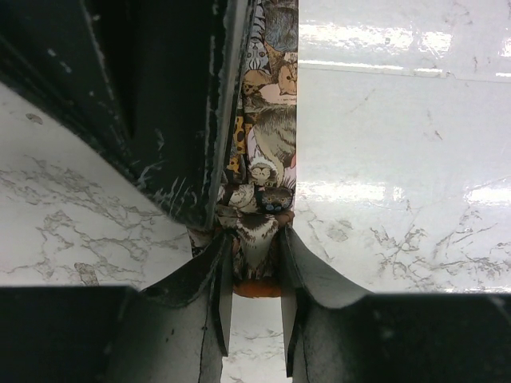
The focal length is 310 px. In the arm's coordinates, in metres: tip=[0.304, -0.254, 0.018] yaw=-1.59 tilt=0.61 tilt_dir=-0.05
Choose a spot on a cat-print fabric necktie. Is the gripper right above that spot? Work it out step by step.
Cat-print fabric necktie: pixel (256, 195)
Going straight down, the gripper lands at: (256, 231)
Error right in the picture: about 0.000 m
Error up in the picture: about 0.020 m
Picture right, in the arm's axes = (cos(yaw), sin(yaw)) = (cos(-1.59), sin(-1.59)) = (-0.019, -1.000)
Picture up, in the arm's axes = (-sin(yaw), cos(yaw)) = (1.000, -0.019)
Move = error right * picture right + error up * picture up = 0.000 * (-0.019, -1.000) + 0.020 * (1.000, -0.019) = (0.020, 0.000) m
Goal = tip + move = (0.304, -0.254) + (0.020, 0.000) = (0.324, -0.254) m
Distance to move = sqrt(0.020^2 + 0.000^2) = 0.02000 m
Lined up (within 0.02 m)? 0.02000 >= 0.02, so no
